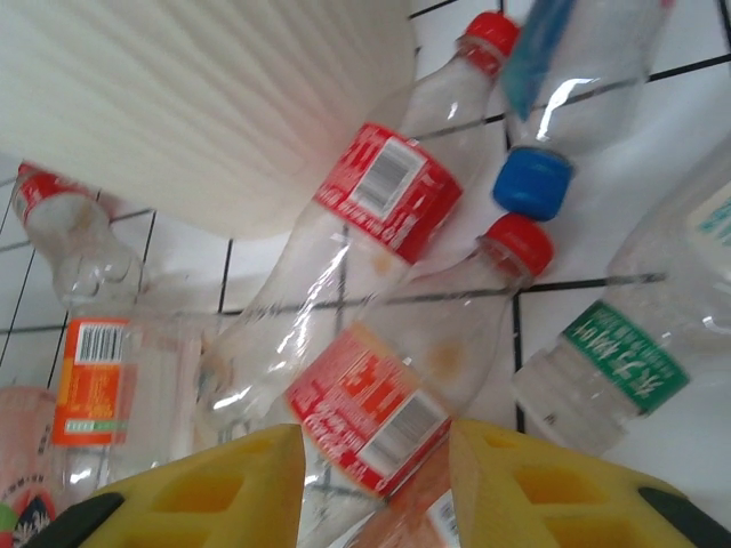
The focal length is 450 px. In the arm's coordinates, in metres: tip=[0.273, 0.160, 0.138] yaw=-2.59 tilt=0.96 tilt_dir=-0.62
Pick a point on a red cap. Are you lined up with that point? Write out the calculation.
Red cap: pixel (519, 233)
Spot straight below the gripper: (517, 454)
Error right in the picture: about 0.021 m
Error up in the picture: about 0.087 m
Picture right, in the arm's axes = (cos(yaw), sin(yaw)) = (cos(-2.59), sin(-2.59)) = (-0.852, -0.524)
Picture up, in the arm's axes = (-sin(yaw), cos(yaw)) = (0.524, -0.852)
Move = error right * picture right + error up * picture up = 0.021 * (-0.852, -0.524) + 0.087 * (0.524, -0.852) = (0.028, -0.085) m
New position = tip + move = (0.273, 0.160) + (0.028, -0.085) = (0.301, 0.075) m
Length of the move = sqrt(0.028^2 + (-0.085)^2) = 0.089 m
Lined up (within 0.02 m)? 0.089 >= 0.02, so no
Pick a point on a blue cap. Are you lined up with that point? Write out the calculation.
Blue cap: pixel (531, 185)
Spot straight below the gripper: (517, 454)
Error right in the picture: about 0.030 m
Error up in the picture: about 0.105 m
Picture right, in the arm's axes = (cos(yaw), sin(yaw)) = (cos(-2.59), sin(-2.59)) = (-0.852, -0.524)
Picture up, in the arm's axes = (-sin(yaw), cos(yaw)) = (0.524, -0.852)
Move = error right * picture right + error up * picture up = 0.030 * (-0.852, -0.524) + 0.105 * (0.524, -0.852) = (0.029, -0.105) m
New position = tip + move = (0.273, 0.160) + (0.029, -0.105) = (0.302, 0.055) m
Length of the move = sqrt(0.029^2 + (-0.105)^2) = 0.109 m
Lined up (within 0.02 m)? 0.109 >= 0.02, so no
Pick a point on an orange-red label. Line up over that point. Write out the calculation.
Orange-red label: pixel (85, 421)
Spot straight below the gripper: (517, 454)
Error right in the picture: about -0.233 m
Error up in the picture: about 0.021 m
Picture right, in the arm's axes = (cos(yaw), sin(yaw)) = (cos(-2.59), sin(-2.59)) = (-0.852, -0.524)
Picture up, in the arm's axes = (-sin(yaw), cos(yaw)) = (0.524, -0.852)
Move = error right * picture right + error up * picture up = -0.233 * (-0.852, -0.524) + 0.021 * (0.524, -0.852) = (0.210, 0.104) m
New position = tip + move = (0.273, 0.160) + (0.210, 0.104) = (0.483, 0.264) m
Length of the move = sqrt(0.210^2 + 0.104^2) = 0.234 m
Lined up to begin with (within 0.02 m)? 0.234 >= 0.02, so no
